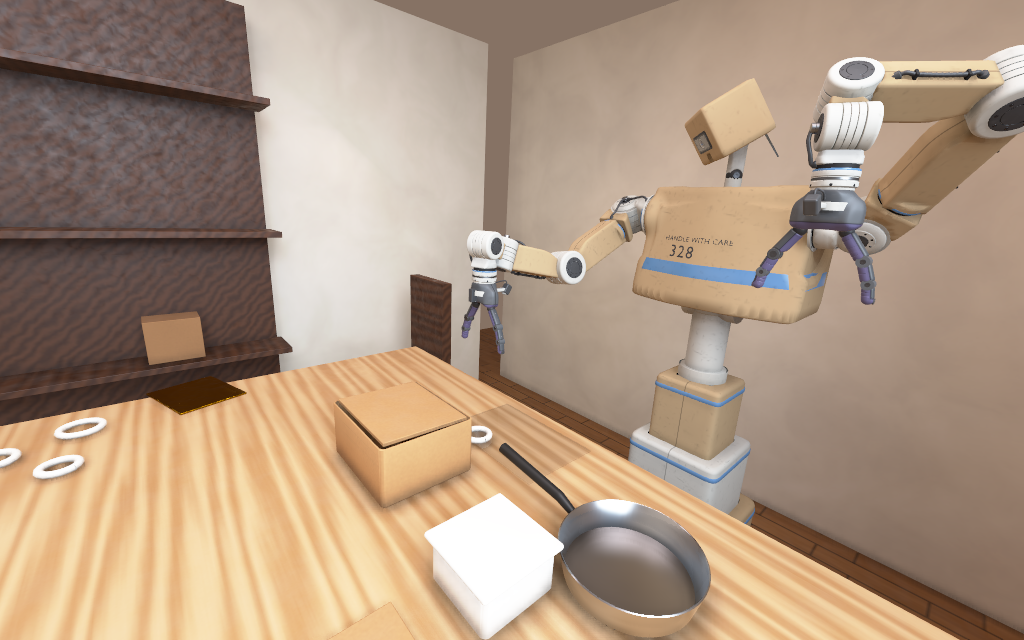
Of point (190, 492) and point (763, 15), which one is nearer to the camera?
point (190, 492)

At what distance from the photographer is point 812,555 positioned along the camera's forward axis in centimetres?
169.2

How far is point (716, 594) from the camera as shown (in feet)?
2.010

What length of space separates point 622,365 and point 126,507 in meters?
2.202

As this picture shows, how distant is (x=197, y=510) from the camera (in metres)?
0.726

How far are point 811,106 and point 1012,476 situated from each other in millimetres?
1466

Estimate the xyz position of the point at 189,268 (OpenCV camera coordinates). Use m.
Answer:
(-1.362, -0.217, 1.752)

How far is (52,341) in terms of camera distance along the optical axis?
153.4 cm

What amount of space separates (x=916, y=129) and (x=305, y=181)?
2.520m

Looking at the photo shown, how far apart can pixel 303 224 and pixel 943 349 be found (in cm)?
272.8

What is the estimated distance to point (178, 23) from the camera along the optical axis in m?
1.568

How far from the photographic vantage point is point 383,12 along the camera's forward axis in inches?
84.62

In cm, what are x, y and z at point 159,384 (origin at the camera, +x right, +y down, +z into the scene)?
(-150.5, 27.5, 177.2)

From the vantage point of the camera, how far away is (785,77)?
1692mm

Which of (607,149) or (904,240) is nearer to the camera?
(904,240)

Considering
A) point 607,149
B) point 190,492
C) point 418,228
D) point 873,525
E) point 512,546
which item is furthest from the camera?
point 418,228

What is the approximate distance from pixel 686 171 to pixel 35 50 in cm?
252.1

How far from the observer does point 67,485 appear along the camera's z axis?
772 mm

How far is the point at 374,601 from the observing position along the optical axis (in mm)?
576

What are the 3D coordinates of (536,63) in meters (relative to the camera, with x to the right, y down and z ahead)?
(0.157, -1.648, 2.666)

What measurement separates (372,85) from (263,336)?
4.625 ft

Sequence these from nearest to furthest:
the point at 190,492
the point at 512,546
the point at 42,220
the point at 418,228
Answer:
1. the point at 512,546
2. the point at 190,492
3. the point at 42,220
4. the point at 418,228

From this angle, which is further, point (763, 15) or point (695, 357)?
point (763, 15)
